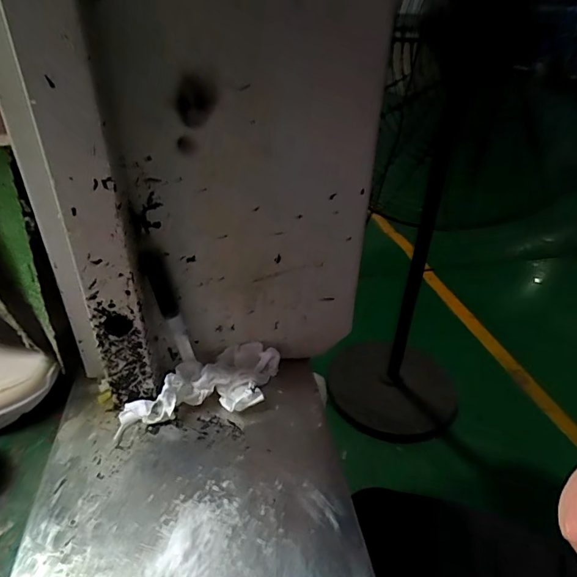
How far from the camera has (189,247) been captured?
1.173 ft

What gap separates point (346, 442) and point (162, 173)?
101.0 cm

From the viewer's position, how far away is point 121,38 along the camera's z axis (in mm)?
270

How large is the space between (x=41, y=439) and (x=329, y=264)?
306mm

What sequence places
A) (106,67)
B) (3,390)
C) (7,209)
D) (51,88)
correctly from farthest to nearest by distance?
(3,390) > (7,209) > (106,67) > (51,88)

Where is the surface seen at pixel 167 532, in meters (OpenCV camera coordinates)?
(-0.086, 0.172, 0.301)

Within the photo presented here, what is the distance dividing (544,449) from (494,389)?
7.92 inches

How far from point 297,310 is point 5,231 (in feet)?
0.826

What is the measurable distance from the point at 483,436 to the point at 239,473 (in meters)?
1.103

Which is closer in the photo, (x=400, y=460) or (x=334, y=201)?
(x=334, y=201)

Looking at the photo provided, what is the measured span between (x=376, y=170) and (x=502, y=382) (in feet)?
2.868

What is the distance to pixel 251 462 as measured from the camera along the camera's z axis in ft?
1.148

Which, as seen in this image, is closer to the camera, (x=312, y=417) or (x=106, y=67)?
(x=106, y=67)

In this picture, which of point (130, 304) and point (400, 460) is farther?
point (400, 460)

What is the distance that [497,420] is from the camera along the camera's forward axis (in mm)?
1243

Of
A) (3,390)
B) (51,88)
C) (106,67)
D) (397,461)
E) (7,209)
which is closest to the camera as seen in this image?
(51,88)

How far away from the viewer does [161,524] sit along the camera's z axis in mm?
306

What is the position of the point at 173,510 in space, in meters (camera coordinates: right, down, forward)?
(-0.085, 0.164, 0.315)

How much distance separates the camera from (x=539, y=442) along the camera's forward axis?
47.25 inches

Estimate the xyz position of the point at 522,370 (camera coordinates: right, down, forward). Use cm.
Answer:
(75.3, 26.5, 137.1)

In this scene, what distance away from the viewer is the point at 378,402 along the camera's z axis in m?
1.233

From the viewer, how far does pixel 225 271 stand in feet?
1.232

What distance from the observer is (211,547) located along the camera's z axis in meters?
0.293
